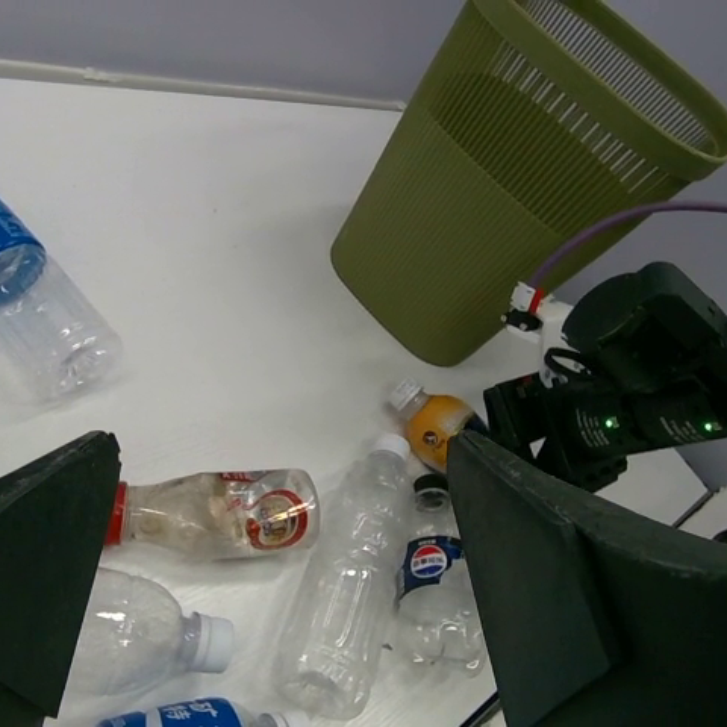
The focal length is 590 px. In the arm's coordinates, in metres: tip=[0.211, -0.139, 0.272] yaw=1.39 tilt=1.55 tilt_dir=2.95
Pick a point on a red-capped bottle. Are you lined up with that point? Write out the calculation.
Red-capped bottle: pixel (214, 512)
Spot straight below the gripper: (118, 640)
Error right in the picture: about 0.050 m
Error up in the picture: about 0.087 m
Picture right, in the arm's axes = (cos(yaw), sin(yaw)) = (cos(1.39), sin(1.39)) = (0.180, 0.984)
Picture up, in the arm's axes = (-sin(yaw), cos(yaw)) = (-0.984, 0.180)
Move = error right * picture right + error up * picture up = 0.050 * (0.180, 0.984) + 0.087 * (-0.984, 0.180) = (-0.077, 0.065) m
Target = tip + move = (0.211, -0.139) + (-0.077, 0.065) = (0.134, -0.074) m
Distance to move = sqrt((-0.077)^2 + 0.065^2) = 0.101 m
Lined up (within 0.02 m)? 0.101 >= 0.02, so no
